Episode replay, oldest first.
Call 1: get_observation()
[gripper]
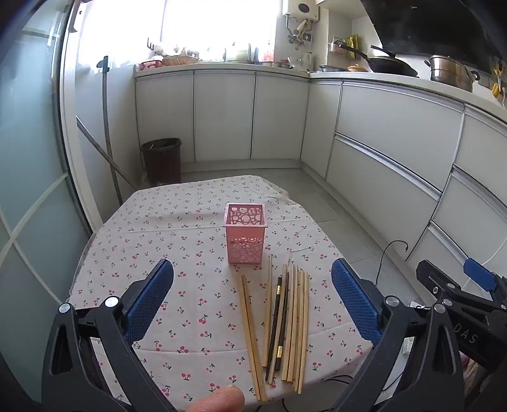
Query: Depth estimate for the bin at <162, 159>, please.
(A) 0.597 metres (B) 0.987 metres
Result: B
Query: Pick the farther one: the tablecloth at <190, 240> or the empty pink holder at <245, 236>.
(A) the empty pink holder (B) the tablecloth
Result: B
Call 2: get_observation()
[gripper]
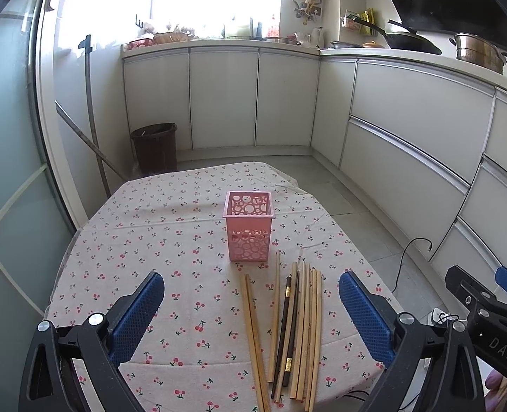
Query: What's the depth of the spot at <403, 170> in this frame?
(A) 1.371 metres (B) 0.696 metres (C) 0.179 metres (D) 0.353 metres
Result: B
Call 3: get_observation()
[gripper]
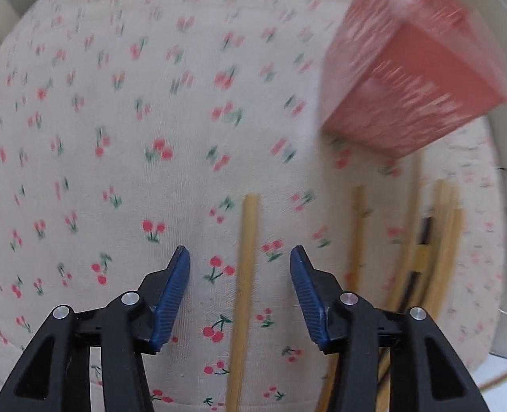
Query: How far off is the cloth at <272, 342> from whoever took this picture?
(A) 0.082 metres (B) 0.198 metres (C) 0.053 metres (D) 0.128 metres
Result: D
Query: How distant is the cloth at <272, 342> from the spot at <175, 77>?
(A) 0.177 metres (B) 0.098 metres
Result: A
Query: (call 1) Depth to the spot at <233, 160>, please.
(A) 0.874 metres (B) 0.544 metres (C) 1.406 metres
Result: C
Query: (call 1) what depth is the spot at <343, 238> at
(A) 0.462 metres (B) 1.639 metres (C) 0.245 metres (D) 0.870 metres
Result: D
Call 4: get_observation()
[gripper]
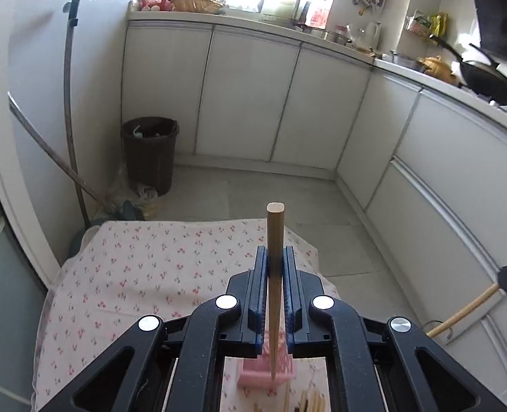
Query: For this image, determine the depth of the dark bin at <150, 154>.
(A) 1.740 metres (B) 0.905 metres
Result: B
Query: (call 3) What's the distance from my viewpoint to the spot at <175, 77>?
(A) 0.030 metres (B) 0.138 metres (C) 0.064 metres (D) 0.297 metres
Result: B
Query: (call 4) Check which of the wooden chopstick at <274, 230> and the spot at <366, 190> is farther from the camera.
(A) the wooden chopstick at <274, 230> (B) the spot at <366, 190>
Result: B
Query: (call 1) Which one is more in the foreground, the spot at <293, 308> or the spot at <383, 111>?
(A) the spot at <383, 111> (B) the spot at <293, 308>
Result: B
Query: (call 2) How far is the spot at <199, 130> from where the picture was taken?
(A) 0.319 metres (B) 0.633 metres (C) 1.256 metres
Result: C
